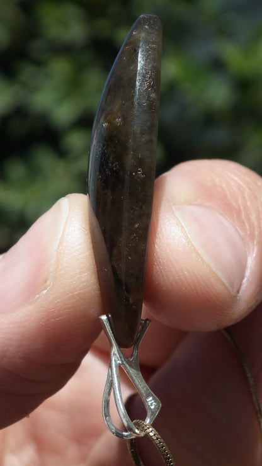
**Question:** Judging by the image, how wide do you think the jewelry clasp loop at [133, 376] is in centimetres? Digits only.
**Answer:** 0.5

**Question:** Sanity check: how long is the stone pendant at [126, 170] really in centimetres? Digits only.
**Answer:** 4.0

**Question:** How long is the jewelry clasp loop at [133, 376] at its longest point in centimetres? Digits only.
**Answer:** 1.5

